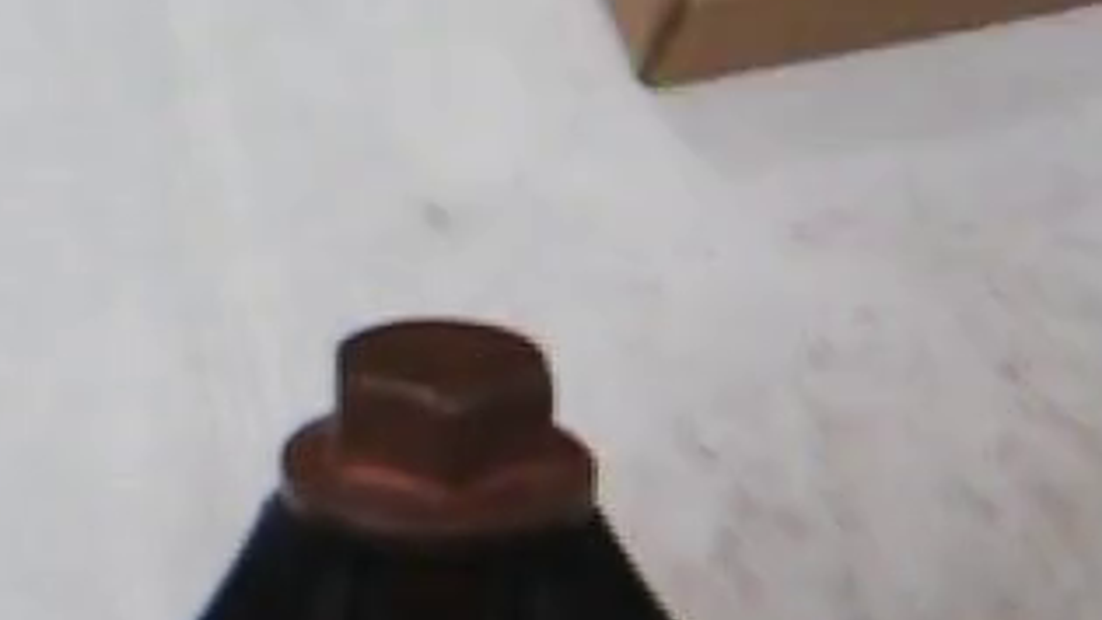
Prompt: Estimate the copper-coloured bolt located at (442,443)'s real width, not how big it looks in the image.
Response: 1.7cm

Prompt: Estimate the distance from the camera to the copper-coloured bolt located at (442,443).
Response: 10.5cm

